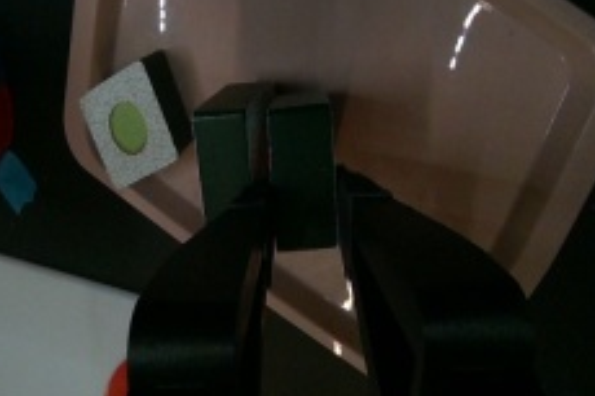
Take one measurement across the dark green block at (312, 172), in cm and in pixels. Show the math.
Actual span ≈ 2.0 cm
Opposite edges: (272, 172), (335, 172)
Span in pixels = 335 - 272 = 63 px
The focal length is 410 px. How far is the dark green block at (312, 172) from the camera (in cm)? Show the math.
Depth = focal length · actual span / span in pixels = 410 · 2.0 / 63 = 13.0 cm
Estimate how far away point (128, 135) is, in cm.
18.6
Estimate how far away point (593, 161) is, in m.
0.15
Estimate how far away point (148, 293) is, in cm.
7.7
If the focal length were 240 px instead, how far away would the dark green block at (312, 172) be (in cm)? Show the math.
Depth = focal length · actual span / span in pixels = 240 · 2.0 / 63 = 7.6 cm
